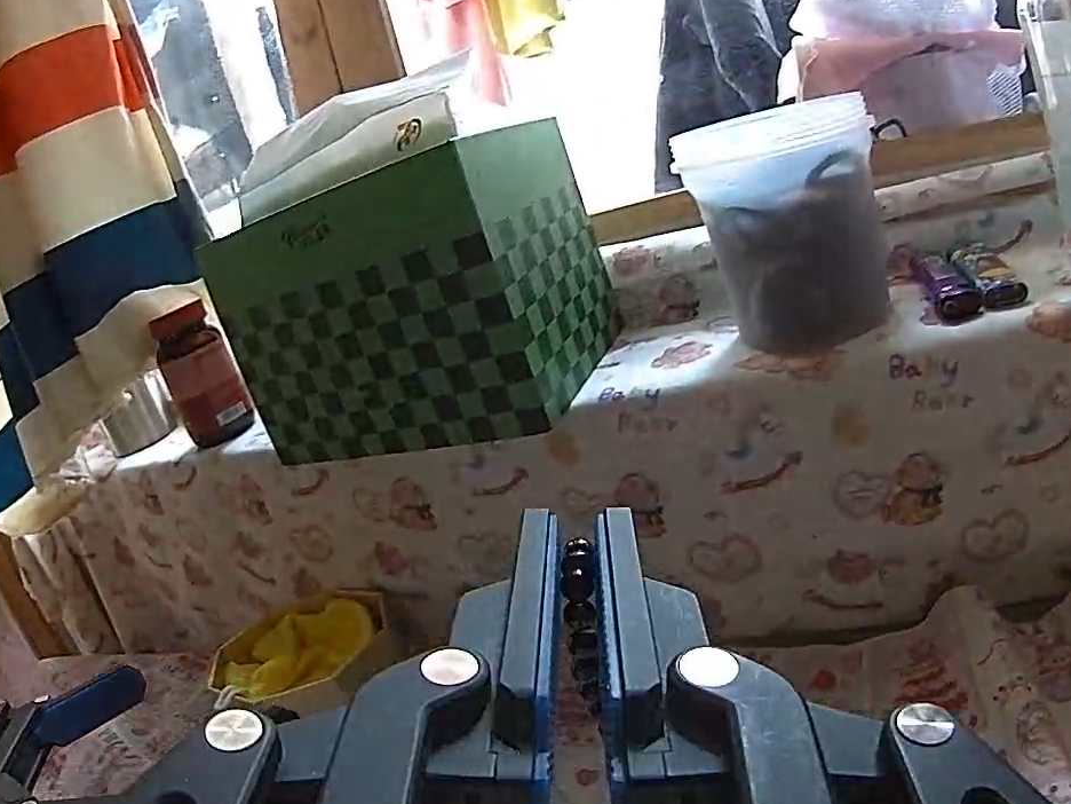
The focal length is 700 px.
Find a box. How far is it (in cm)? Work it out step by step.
Position in the image: (431, 300)
Edges: (371, 173), (461, 443)
Apparent span = √((461 - 371)² + (443 - 173)²) = 285 px
True span ≈ 13.0 cm
Distance = focal length × true span / apparent span = 700 × 13.0 / 285 = 31.9 cm
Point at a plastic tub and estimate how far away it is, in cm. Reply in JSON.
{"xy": [780, 181], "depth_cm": 28.1}
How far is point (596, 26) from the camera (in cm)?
74.2
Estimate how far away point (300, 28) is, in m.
0.490
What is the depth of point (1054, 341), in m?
0.245
